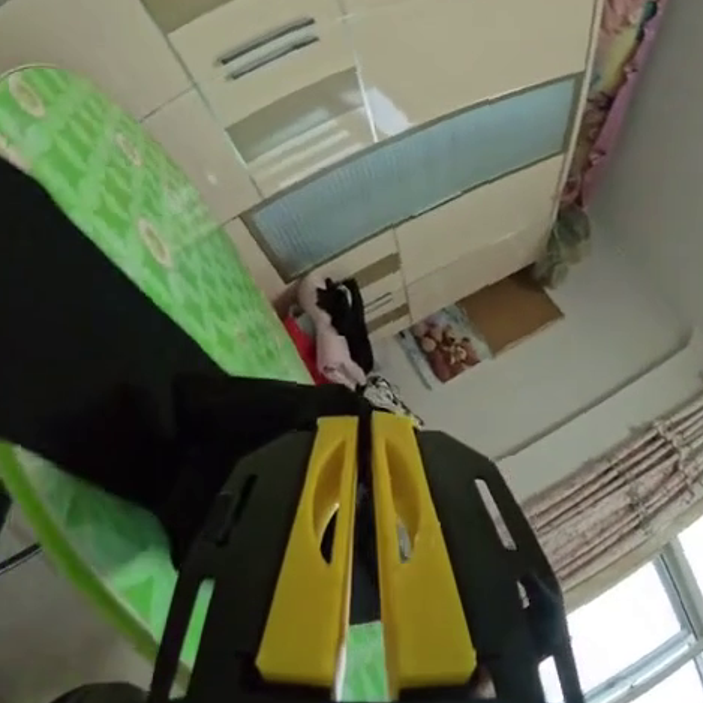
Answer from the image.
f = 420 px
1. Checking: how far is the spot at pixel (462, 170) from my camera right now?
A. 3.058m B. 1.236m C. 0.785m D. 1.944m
D
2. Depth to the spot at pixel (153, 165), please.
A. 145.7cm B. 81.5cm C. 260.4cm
B
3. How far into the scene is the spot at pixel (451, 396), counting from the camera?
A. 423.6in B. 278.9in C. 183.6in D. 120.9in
D
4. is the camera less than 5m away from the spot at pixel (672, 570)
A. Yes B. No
A
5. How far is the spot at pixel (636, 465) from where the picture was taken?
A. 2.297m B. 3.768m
A
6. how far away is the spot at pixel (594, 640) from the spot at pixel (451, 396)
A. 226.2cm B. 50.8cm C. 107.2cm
A
